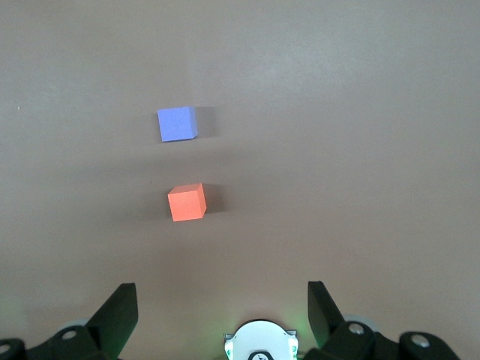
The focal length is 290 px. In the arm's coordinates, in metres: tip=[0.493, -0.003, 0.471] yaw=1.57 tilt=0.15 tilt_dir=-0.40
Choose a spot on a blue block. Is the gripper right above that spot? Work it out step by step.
Blue block: pixel (177, 121)
Spot straight below the gripper: (247, 153)
Offset right in the image ≈ -0.130 m
Offset up in the image ≈ 0.073 m
Image right, in the arm's axes = (cos(yaw), sin(yaw)) = (cos(1.57), sin(1.57)) = (0.001, 1.000)
Image up, in the arm's axes = (-sin(yaw), cos(yaw)) = (-1.000, 0.001)
Move = offset right · image right + offset up · image up = -0.130 · (0.001, 1.000) + 0.073 · (-1.000, 0.001) = (-0.073, -0.130) m
Goal = tip + move = (0.493, -0.003) + (-0.073, -0.130) = (0.420, -0.133) m
Distance to move = √((-0.073)² + (-0.130)²) = 0.149 m
Lined up (within 0.02 m)? 0.149 ≥ 0.02, so no
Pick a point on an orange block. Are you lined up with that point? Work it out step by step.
Orange block: pixel (185, 198)
Spot straight below the gripper: (247, 153)
Offset right in the image ≈ -0.124 m
Offset up in the image ≈ -0.081 m
Image right, in the arm's axes = (cos(yaw), sin(yaw)) = (cos(1.57), sin(1.57)) = (0.001, 1.000)
Image up, in the arm's axes = (-sin(yaw), cos(yaw)) = (-1.000, 0.001)
Move = offset right · image right + offset up · image up = -0.124 · (0.001, 1.000) + (-0.081) · (-1.000, 0.001) = (0.081, -0.124) m
Goal = tip + move = (0.493, -0.003) + (0.081, -0.124) = (0.574, -0.127) m
Distance to move = √(0.081² + (-0.124)²) = 0.148 m
Lined up (within 0.02 m)? 0.148 ≥ 0.02, so no
